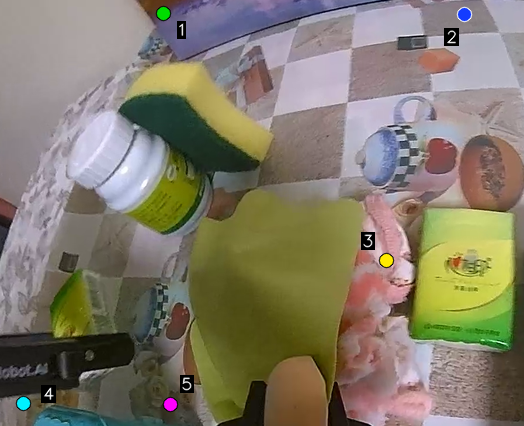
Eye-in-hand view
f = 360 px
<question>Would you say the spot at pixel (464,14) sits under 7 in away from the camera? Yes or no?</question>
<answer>no</answer>
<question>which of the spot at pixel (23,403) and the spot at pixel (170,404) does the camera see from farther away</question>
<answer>Probably the spot at pixel (23,403).</answer>
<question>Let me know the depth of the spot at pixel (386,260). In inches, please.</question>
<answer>6 in from the camera.</answer>
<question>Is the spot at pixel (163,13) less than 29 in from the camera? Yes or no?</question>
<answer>yes</answer>
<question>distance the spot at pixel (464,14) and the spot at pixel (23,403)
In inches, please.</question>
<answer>It's about 24 in.</answer>
